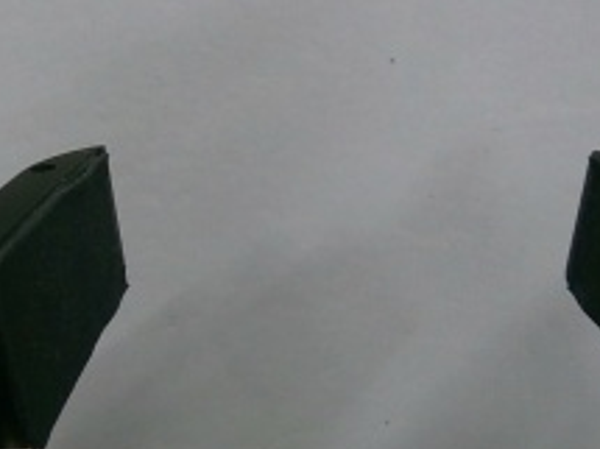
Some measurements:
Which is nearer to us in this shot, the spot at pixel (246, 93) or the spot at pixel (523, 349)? spot at pixel (523, 349)
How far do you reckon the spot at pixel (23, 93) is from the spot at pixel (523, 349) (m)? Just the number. 0.130
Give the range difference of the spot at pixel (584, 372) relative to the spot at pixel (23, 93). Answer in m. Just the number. -0.023
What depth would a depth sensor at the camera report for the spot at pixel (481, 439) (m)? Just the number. 0.121
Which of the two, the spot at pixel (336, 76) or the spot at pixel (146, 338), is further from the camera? spot at pixel (336, 76)
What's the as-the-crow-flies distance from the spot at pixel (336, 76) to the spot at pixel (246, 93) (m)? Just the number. 0.023
